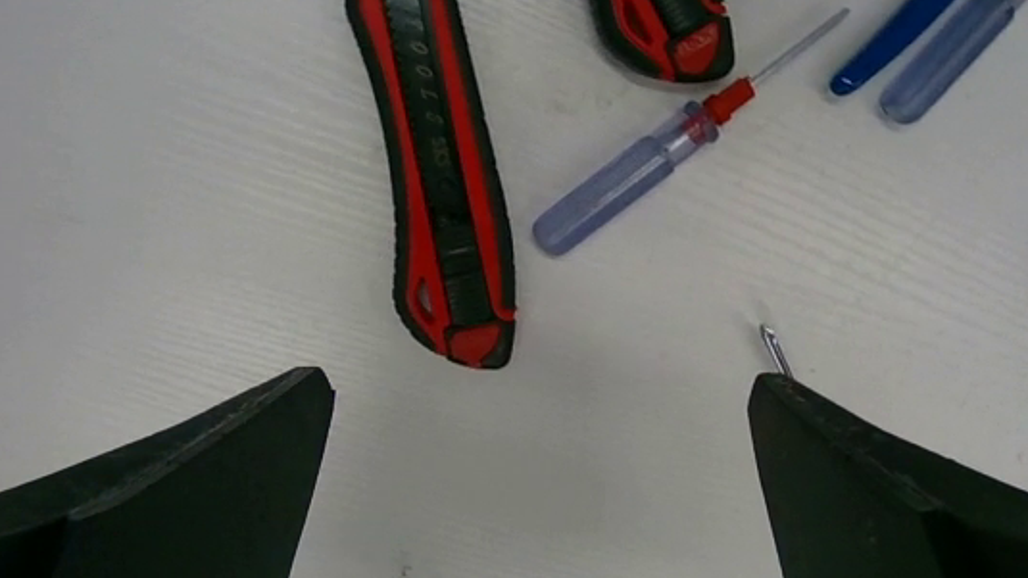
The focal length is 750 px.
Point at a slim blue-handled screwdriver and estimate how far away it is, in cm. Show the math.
Pixel: (642, 185)
Edges: (538, 245), (844, 12)
Size in the image = √((844 - 538)² + (245 - 12)²) = 385 px
Actual size ≈ 12.9 cm
Distance = focal length × actual size / size in the image = 750 × 12.9 / 385 = 25.1 cm
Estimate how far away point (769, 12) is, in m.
0.248
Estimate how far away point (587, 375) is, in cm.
27.1
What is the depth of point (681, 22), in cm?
22.7
